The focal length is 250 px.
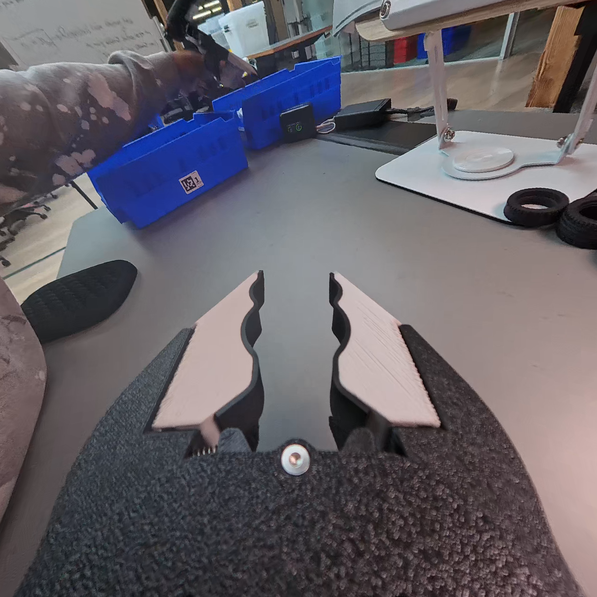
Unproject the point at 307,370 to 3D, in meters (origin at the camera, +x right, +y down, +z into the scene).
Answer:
(0.007, 0.057, 0.197)

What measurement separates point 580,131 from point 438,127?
0.484 ft

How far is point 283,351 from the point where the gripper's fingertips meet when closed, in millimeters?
87

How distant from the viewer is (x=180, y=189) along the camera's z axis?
0.487m

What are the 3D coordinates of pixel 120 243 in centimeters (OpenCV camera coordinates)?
(-33.2, -10.3, 46.6)

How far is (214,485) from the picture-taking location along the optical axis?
0.048 meters

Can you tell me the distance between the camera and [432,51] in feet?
0.894

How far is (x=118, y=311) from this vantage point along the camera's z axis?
0.323 meters

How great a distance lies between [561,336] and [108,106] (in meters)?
0.611

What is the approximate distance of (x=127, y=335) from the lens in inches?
11.24

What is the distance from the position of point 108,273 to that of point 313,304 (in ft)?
1.036

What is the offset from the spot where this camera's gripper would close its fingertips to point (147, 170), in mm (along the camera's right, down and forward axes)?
(-261, -208, 281)

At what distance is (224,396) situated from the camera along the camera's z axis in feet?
0.224

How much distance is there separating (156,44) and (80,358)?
2563mm

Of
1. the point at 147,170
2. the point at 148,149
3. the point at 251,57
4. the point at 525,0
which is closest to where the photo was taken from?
the point at 525,0

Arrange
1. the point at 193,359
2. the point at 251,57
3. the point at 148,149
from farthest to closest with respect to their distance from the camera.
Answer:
the point at 251,57 > the point at 148,149 > the point at 193,359

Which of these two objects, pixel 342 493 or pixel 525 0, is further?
pixel 525 0

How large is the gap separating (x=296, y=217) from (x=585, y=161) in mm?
322

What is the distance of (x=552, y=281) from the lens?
0.191 m

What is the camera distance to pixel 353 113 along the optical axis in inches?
20.58

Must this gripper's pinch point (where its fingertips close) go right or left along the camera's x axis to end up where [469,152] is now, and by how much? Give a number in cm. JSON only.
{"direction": "right", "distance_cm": 22.1}

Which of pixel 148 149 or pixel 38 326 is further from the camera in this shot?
pixel 148 149

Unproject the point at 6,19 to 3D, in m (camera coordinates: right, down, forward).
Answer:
(-1.692, -1.615, 1.451)

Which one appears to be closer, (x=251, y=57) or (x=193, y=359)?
(x=193, y=359)

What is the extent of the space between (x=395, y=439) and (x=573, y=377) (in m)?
0.164

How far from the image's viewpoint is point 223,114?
0.515m

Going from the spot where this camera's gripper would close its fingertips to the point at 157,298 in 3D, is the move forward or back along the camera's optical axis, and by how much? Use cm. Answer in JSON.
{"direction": "forward", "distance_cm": 16.5}
